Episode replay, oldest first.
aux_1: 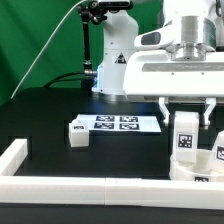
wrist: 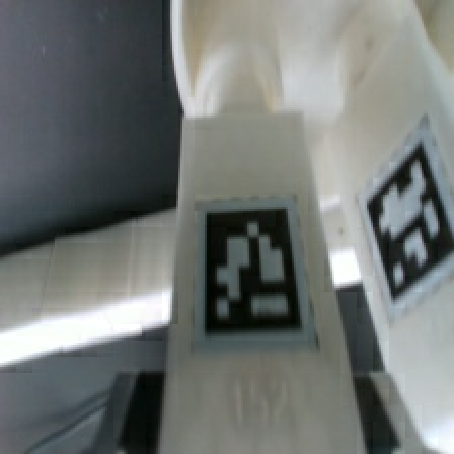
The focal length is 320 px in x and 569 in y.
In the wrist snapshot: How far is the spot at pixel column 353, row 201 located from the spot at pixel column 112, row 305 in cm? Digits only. 12.6
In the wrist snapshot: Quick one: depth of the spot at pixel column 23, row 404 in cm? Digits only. 30.8
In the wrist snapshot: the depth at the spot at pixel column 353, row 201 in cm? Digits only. 11.7
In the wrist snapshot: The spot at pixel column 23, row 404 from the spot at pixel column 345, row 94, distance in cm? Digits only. 32.8
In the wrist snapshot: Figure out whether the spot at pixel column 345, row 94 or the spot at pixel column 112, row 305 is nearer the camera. spot at pixel column 345, row 94
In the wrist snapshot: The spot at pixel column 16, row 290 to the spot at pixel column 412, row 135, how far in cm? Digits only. 20.5
